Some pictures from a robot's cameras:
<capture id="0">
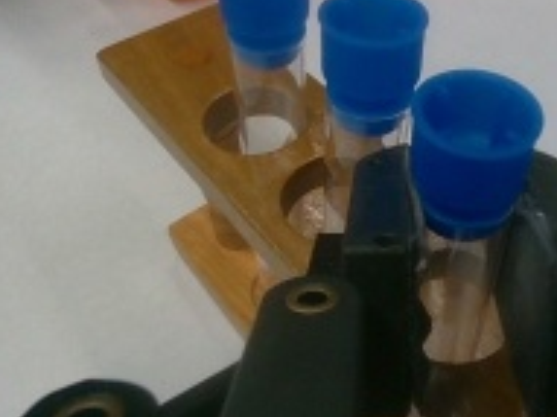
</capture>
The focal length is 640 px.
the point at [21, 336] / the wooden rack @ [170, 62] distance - 4.3 inches
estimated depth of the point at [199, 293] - 8.5 inches
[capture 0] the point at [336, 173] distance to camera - 3.7 inches
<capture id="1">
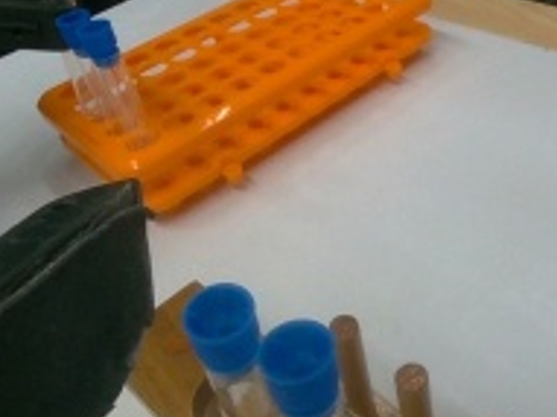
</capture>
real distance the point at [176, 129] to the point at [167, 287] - 3.4 inches
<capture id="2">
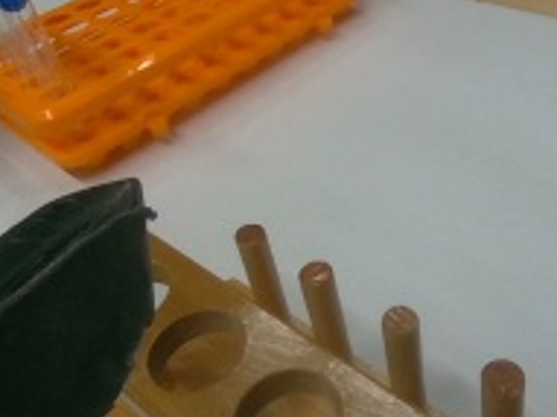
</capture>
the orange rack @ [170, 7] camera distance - 15.9 inches
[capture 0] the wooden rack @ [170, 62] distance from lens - 6.1 inches
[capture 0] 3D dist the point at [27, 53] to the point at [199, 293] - 6.4 inches
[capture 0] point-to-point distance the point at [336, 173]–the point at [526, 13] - 9.6 inches
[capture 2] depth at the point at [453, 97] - 13.8 inches
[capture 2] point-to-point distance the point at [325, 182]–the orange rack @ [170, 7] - 6.5 inches
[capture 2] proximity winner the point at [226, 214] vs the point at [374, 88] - the point at [226, 214]
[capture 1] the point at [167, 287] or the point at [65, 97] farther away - the point at [65, 97]
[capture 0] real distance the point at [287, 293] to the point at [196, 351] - 5.4 inches
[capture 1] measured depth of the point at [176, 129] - 14.2 inches
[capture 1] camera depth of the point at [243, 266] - 13.2 inches
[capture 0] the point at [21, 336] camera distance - 8.5 inches
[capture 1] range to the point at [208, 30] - 17.5 inches
